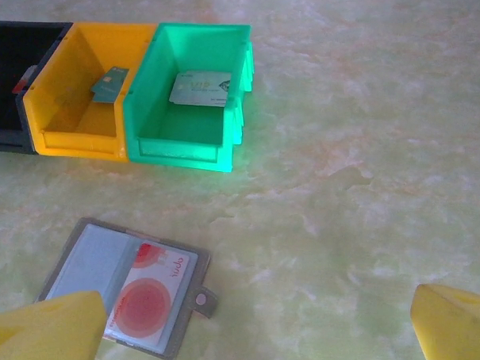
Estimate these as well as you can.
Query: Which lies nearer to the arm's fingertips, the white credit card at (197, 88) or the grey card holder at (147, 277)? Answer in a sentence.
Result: That would be the grey card holder.
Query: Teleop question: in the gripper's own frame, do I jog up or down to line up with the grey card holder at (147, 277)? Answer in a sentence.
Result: It's down.
